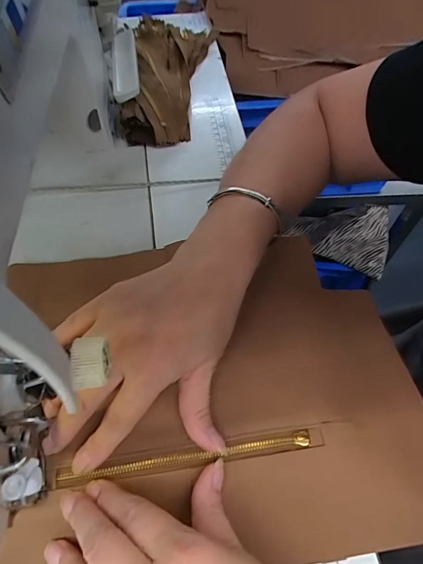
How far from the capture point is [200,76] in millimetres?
481

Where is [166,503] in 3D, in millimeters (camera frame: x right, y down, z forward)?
(-28, 137, 221)

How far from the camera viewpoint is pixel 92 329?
23.5 centimetres

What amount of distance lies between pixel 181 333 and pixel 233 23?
0.594m

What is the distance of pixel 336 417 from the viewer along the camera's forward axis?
24.9 cm

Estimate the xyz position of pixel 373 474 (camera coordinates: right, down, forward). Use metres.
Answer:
(0.103, 0.123, 0.231)

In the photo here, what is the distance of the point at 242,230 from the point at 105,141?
16.9cm

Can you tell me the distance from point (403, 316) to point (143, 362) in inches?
15.24

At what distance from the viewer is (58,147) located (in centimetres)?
31.7

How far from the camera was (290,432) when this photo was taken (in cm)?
24.4

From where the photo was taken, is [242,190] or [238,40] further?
[238,40]

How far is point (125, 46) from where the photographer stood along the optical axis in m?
0.398

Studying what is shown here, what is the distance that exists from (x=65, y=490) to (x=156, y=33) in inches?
20.41

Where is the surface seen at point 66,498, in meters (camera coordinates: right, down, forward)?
(-0.090, 0.134, 0.221)

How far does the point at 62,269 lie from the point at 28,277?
2.7 centimetres

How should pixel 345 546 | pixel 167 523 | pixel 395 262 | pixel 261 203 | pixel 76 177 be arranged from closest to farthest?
pixel 167 523 < pixel 345 546 < pixel 261 203 < pixel 76 177 < pixel 395 262

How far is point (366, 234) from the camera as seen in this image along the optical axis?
2.544 feet

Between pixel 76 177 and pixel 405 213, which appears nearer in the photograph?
pixel 76 177

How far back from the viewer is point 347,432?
24.3 centimetres

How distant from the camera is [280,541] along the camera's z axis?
21.3 cm

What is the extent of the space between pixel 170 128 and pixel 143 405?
29.6cm

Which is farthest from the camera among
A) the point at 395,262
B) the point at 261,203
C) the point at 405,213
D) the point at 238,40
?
the point at 395,262
